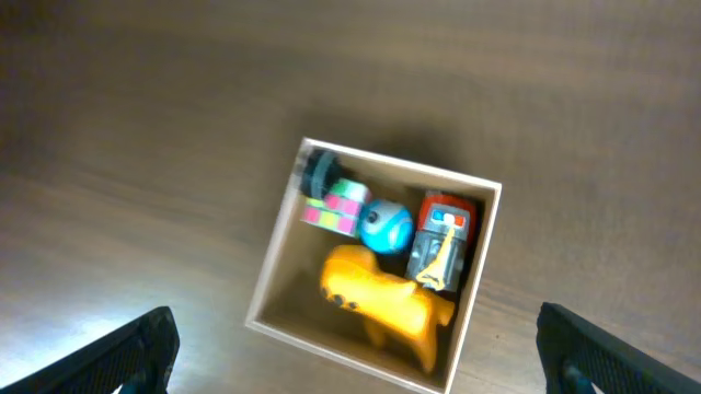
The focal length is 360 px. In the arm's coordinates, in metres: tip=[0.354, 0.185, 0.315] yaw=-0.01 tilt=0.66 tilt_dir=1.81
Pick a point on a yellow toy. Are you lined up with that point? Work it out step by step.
Yellow toy: at (402, 310)
Where the gripper would land, going straight down: (398, 288)
Offset right in the picture: about 0.003 m
Offset up in the picture: about -0.020 m
Picture right, in the arm's axes = (cos(yaw), sin(yaw)) = (cos(-0.01), sin(-0.01)) = (1.000, -0.010)
Picture up, in the arm's axes = (-sin(yaw), cos(yaw)) = (0.010, 1.000)
Move = offset right * picture right + offset up * picture up = 0.003 * (1.000, -0.010) + (-0.020) * (0.010, 1.000) = (0.003, -0.020) m
New position = tip + move = (0.354, 0.185) + (0.003, -0.020) = (0.357, 0.165) m
Length of the move = sqrt(0.003^2 + (-0.020)^2) = 0.02022 m
Lined up (within 0.02 m)? 0.02022 >= 0.02, so no
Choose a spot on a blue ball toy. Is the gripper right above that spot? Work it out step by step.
Blue ball toy: at (386, 220)
Where the gripper would land, going straight down: (398, 288)
Offset right in the picture: about -0.012 m
Offset up in the picture: about 0.067 m
Picture right, in the arm's axes = (cos(yaw), sin(yaw)) = (cos(-0.01), sin(-0.01)) = (1.000, -0.010)
Picture up, in the arm's axes = (-sin(yaw), cos(yaw)) = (0.010, 1.000)
Move = offset right * picture right + offset up * picture up = -0.012 * (1.000, -0.010) + 0.067 * (0.010, 1.000) = (-0.011, 0.067) m
New position = tip + move = (0.354, 0.185) + (-0.011, 0.067) = (0.343, 0.252) m
Length of the move = sqrt((-0.011)^2 + 0.067^2) = 0.068 m
Lined up (within 0.02 m)? 0.068 >= 0.02, so no
